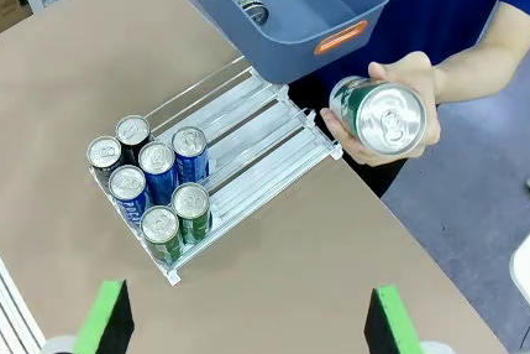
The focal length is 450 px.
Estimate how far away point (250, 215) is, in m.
0.737
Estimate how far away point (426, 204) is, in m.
1.761
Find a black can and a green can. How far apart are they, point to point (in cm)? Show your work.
Black can: at (134, 134), depth ≈ 64.9 cm
Green can: at (190, 197), depth ≈ 59.7 cm
Difference in the image plane ≈ 12.9 cm
Depth difference = 64.9 − 59.7 = 5.2 cm
Straight-line distance = √(difference in the image plane² + depth difference²) = √(12.9² + 5.2²) = 13.9 cm
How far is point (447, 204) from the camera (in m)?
1.771
